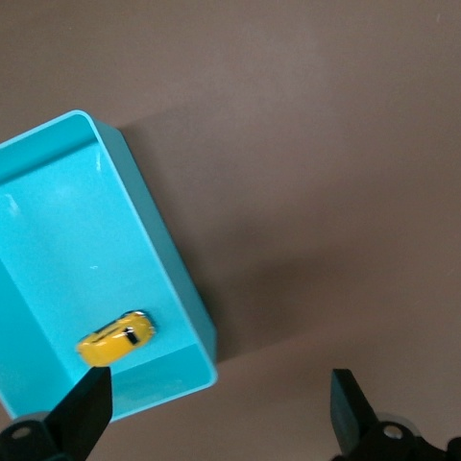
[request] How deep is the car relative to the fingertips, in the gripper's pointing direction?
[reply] approx. 0.294 metres
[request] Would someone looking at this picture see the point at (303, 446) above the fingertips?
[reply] no
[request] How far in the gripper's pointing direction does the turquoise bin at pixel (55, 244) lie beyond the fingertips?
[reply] approx. 0.317 metres
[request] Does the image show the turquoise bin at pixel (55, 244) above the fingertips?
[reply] yes
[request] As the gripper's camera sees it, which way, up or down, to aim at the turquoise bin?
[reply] up
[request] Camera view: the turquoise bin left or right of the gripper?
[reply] left
